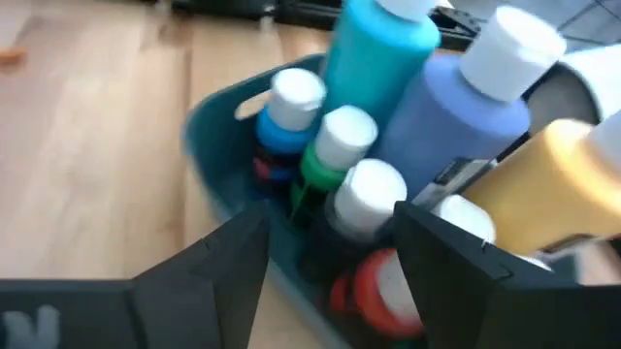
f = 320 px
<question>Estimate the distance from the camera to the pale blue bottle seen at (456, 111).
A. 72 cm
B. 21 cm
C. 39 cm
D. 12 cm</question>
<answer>D</answer>
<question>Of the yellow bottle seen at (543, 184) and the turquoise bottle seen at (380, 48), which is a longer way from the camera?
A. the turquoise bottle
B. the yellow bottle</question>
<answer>A</answer>
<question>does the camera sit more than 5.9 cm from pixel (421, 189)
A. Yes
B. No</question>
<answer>A</answer>
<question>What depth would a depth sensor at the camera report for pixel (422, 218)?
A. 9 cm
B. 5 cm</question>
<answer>A</answer>
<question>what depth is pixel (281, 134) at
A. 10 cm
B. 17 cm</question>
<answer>B</answer>
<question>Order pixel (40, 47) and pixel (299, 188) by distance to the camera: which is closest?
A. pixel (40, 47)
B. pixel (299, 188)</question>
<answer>B</answer>
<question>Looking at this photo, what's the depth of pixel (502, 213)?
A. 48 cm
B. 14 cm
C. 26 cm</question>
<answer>B</answer>
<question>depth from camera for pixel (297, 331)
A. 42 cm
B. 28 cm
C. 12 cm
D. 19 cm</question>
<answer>D</answer>
